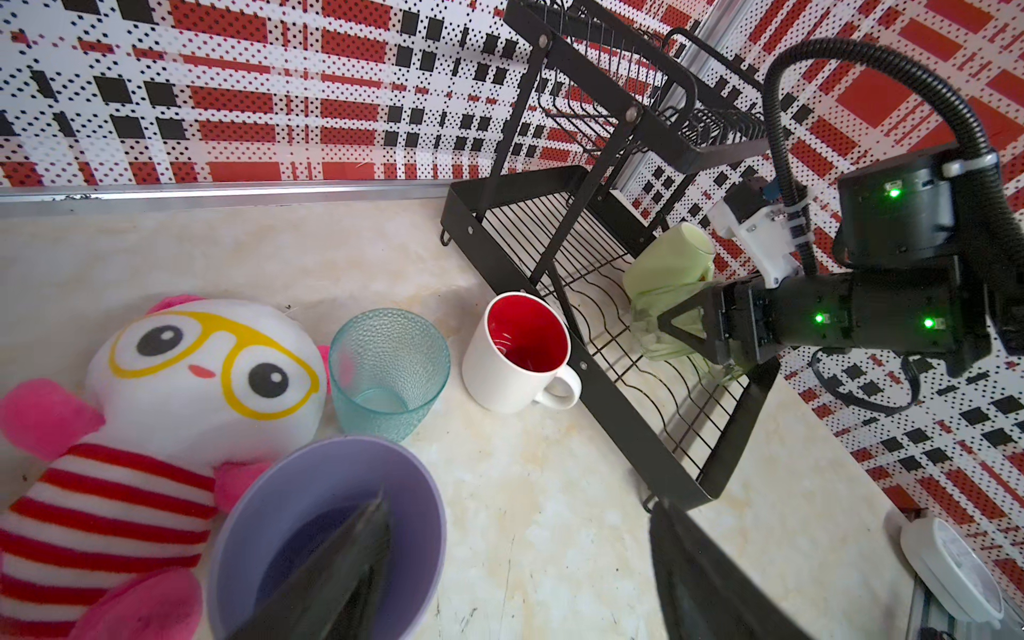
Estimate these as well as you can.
With the gripper opened to 5 cm, will the white red-lined mug fit between the fingers? No.
Looking at this photo, what's the depth of the white red-lined mug? Maybe 30.9 cm.
